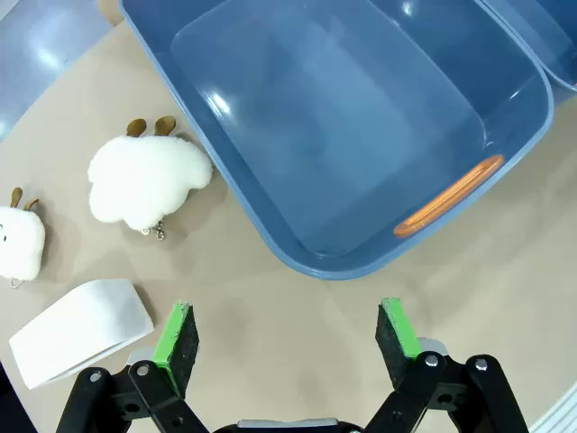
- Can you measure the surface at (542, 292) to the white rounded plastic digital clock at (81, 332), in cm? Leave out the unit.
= 36.2
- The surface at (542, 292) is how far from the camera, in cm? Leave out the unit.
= 21.7
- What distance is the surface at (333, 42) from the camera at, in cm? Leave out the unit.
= 25.5
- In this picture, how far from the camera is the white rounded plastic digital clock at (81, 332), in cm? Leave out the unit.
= 18.2
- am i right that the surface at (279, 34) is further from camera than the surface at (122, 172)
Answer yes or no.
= Yes
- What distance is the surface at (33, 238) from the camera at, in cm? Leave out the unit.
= 24.1
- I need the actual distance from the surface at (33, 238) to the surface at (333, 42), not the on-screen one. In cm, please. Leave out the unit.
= 32.7
